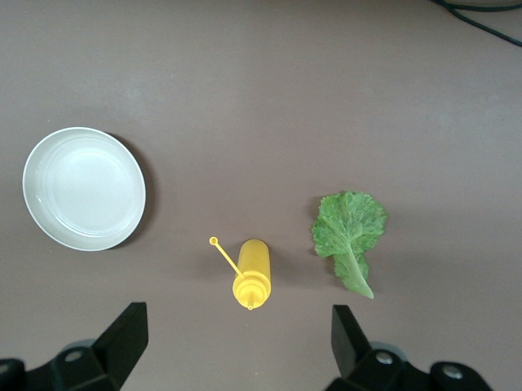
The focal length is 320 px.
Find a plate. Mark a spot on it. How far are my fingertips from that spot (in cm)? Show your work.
Where the fingertips would meet: pixel (242, 311), depth ≈ 16.4 cm
Plate: pixel (84, 183), depth ≈ 51.7 cm
Forward = object depth − fingertip depth = 51.7 − 16.4 = 35.3 cm
Right of the fingertips ≈ -28.4 cm
Down from the fingertips ≈ -8.2 cm
Distance = √(forward² + right² + down²) = √(35.3² + (-28.4)² + (-8.2)²) = 46.0 cm
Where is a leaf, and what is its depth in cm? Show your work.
Position in the image: (348, 226)
Edges: (340, 277), (354, 192)
Size in the image = √((354 − 340)² + (277 − 192)²) = 86 px
Physical size ≈ 13.9 cm
Depth = focal length × physical size ÷ size in the image = 320 × 13.9 ÷ 86 = 51.7 cm
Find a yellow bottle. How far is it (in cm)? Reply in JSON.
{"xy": [253, 287], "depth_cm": 38.0}
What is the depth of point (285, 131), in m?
0.495
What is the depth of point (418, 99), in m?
0.478
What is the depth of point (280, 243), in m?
0.527
